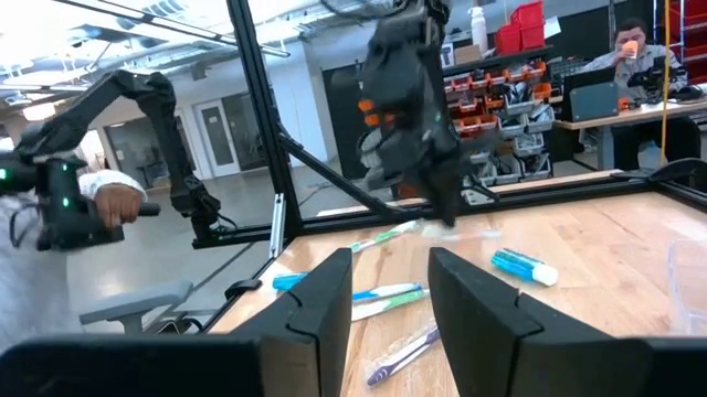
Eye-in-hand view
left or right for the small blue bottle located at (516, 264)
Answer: right
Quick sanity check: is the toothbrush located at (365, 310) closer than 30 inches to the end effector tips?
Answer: yes
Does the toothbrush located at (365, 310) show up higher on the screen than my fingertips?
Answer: no
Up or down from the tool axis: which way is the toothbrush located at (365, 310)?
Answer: down
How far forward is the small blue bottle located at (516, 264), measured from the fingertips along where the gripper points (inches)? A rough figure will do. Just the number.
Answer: 13
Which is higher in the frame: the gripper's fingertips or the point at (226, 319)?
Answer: the gripper's fingertips
